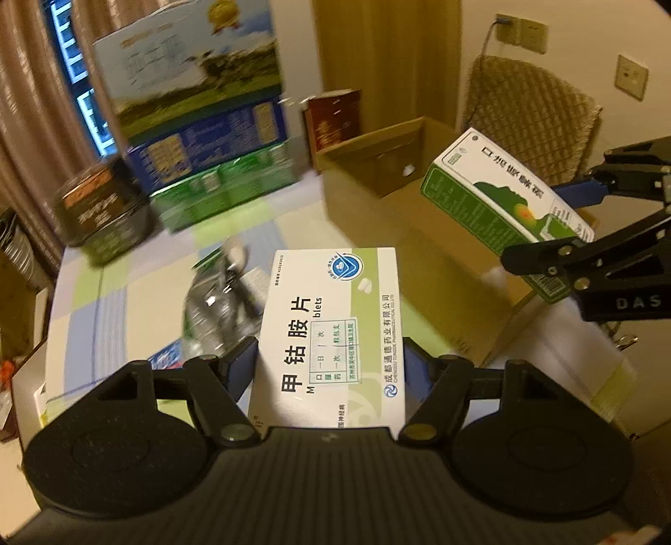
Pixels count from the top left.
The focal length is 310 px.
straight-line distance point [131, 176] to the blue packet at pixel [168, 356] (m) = 0.31
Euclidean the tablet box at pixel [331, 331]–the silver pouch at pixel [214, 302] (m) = 0.28
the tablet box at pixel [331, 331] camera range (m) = 0.14
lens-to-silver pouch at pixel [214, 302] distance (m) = 0.38
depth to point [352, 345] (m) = 0.14
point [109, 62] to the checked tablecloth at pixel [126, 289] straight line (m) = 0.37
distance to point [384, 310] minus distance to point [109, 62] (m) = -0.14
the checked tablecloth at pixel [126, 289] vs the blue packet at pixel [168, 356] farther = checked tablecloth
